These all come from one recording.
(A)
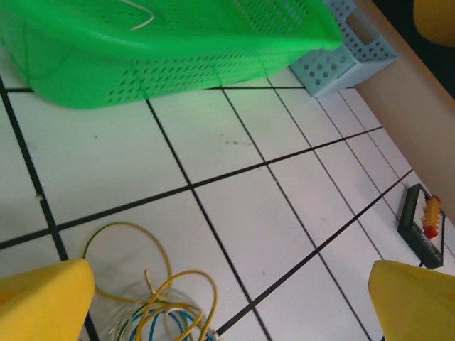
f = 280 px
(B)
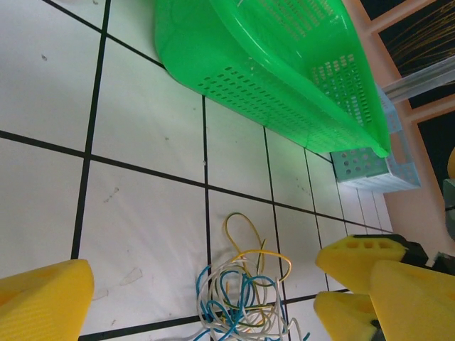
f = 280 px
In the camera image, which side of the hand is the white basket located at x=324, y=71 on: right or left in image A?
Right.
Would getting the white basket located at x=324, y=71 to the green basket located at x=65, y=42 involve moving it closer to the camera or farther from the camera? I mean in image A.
Closer.
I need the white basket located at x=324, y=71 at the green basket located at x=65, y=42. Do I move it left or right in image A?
Left.
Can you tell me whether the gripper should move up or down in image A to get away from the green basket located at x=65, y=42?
Down.
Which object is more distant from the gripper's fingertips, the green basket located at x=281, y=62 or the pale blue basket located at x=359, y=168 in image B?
The pale blue basket.
